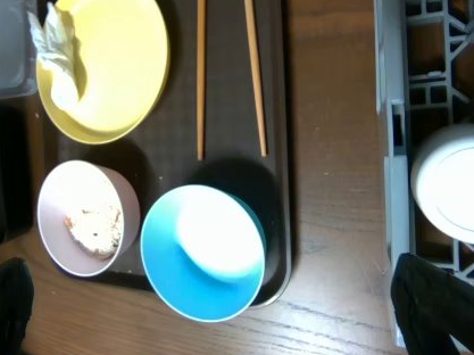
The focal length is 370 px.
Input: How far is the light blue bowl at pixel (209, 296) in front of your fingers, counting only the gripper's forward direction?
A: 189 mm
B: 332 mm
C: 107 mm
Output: A: 189 mm
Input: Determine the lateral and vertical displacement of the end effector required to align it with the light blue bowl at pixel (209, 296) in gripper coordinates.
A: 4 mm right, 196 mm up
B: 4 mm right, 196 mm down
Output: B: 4 mm right, 196 mm down
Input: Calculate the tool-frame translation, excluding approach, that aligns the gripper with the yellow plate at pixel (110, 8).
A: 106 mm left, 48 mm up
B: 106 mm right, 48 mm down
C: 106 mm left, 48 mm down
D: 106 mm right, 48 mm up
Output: A: 106 mm left, 48 mm up
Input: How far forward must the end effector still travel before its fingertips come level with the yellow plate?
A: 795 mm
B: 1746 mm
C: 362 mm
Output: C: 362 mm
